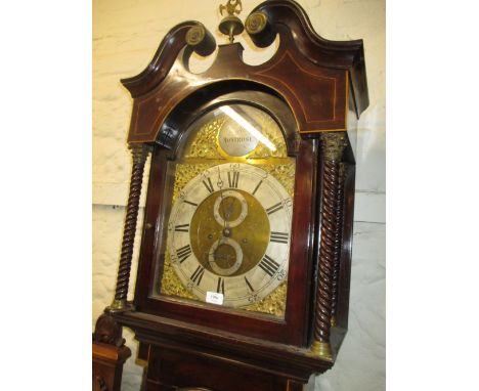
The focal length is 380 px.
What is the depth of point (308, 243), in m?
0.74
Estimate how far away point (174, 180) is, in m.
0.91
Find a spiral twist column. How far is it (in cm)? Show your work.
Pixel: (327, 241)
Edge pixels: (320, 355), (335, 132)
Apparent span = √((335 − 320)² + (355 − 132)²) = 224 px
True span ≈ 42.0 cm
Depth = focal length × true span ÷ apparent span = 380 × 42.0 ÷ 224 = 71.2 cm
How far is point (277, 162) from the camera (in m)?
0.81
